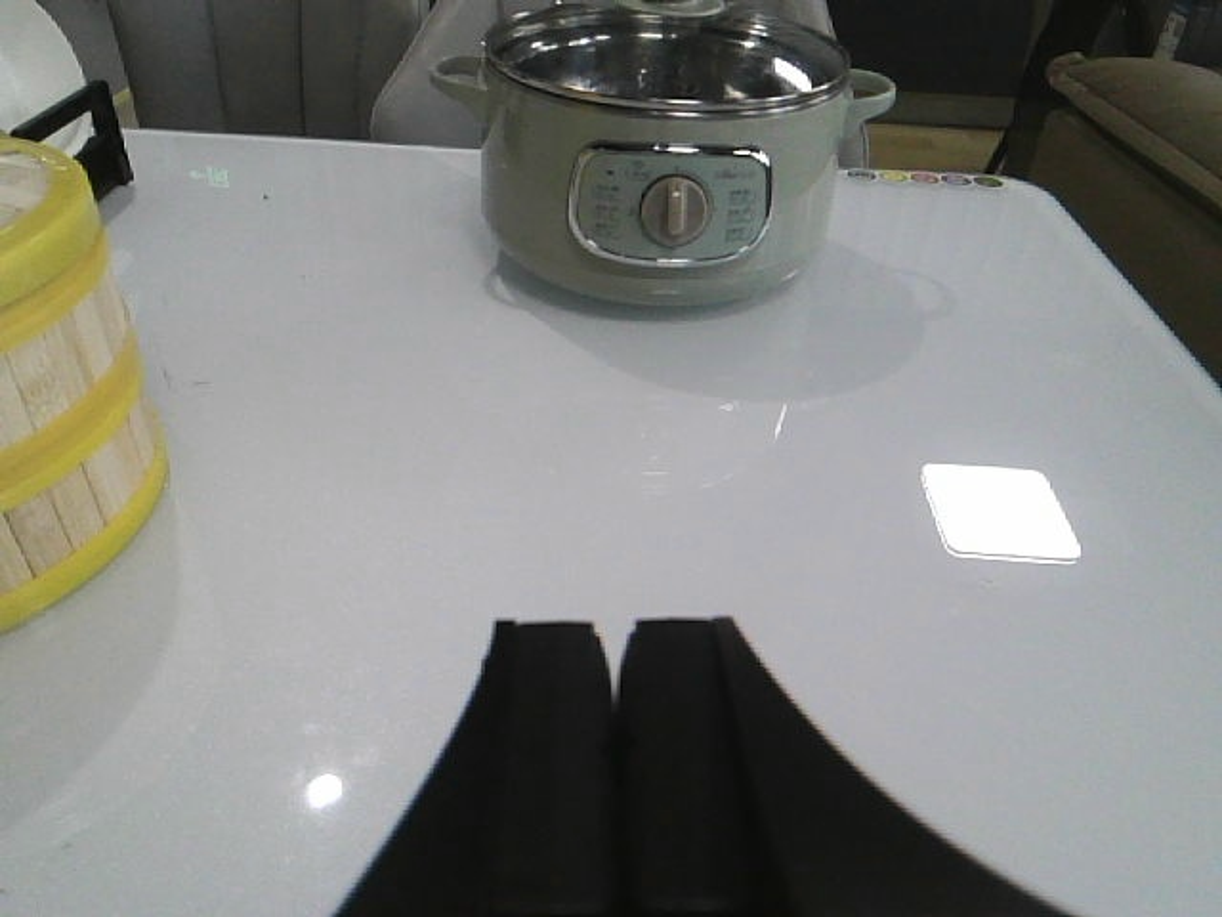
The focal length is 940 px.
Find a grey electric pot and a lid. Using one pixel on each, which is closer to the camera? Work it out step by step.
Grey electric pot: at (659, 144), depth ~ 53.7 cm
Lid: at (697, 85), depth ~ 62.7 cm
Compare the depths: 53.7 < 62.7
Closer to the camera: grey electric pot
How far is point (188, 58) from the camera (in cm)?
143.3
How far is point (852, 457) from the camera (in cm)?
50.7
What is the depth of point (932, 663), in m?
0.397
